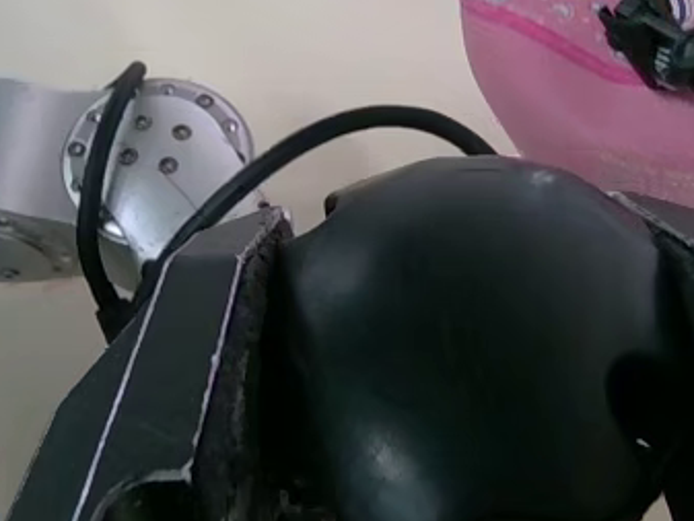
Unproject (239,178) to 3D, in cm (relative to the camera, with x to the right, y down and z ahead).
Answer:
(-2.8, -2.2, 21.0)

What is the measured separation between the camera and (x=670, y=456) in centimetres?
7.4

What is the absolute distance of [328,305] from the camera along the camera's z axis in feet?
0.247

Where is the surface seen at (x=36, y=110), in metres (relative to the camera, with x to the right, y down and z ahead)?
(-0.096, -0.047, 0.246)

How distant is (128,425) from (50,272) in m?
0.219

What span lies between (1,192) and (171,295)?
188 mm

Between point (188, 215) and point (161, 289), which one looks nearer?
point (161, 289)

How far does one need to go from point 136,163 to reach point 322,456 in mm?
181

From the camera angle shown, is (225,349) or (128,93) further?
(128,93)

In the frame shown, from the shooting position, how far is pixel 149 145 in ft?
0.782

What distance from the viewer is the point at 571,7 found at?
227 mm

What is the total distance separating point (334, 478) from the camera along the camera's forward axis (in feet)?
0.231

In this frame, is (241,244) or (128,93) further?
(128,93)

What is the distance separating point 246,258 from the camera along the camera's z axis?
0.079 metres

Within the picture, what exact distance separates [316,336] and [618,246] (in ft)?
0.098

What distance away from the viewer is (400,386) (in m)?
0.070

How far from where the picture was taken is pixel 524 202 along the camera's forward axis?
0.255 feet

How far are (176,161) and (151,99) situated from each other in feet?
0.071

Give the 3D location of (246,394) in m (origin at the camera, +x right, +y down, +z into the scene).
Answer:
(-0.009, 0.012, 0.074)

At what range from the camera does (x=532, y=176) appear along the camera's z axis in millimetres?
82
